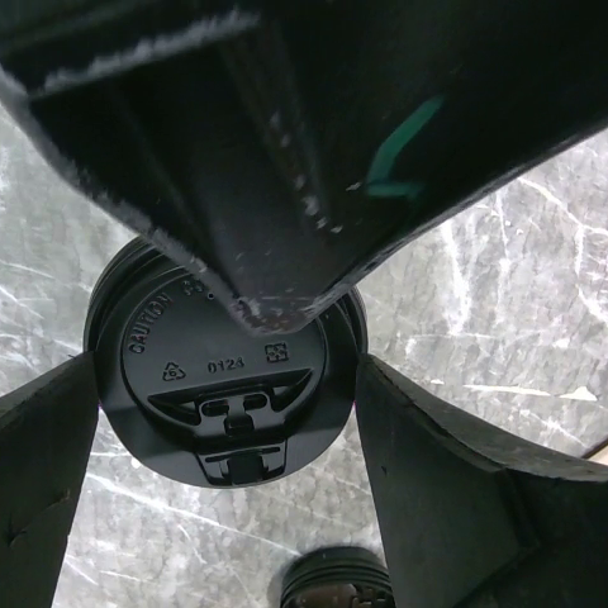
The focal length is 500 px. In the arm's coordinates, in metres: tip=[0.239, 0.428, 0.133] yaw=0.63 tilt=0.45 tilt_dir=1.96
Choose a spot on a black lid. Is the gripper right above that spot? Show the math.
Black lid: at (218, 405)
Where the gripper would land: (226, 363)
Error right in the picture: about -0.002 m
Error up in the picture: about -0.011 m
Picture right, in the arm's axes = (cos(yaw), sin(yaw)) = (cos(0.63), sin(0.63)) = (0.808, 0.589)
Picture up, in the arm's axes = (-sin(yaw), cos(yaw)) = (-0.589, 0.808)
Move = error right * picture right + error up * picture up = -0.002 * (0.808, 0.589) + (-0.011) * (-0.589, 0.808) = (0.005, -0.010) m
Goal = tip + move = (0.239, 0.428) + (0.005, -0.010) = (0.244, 0.418) m
Length of the move = sqrt(0.005^2 + (-0.010)^2) = 0.011 m
Lined up (within 0.02 m)? 0.011 < 0.02, so yes
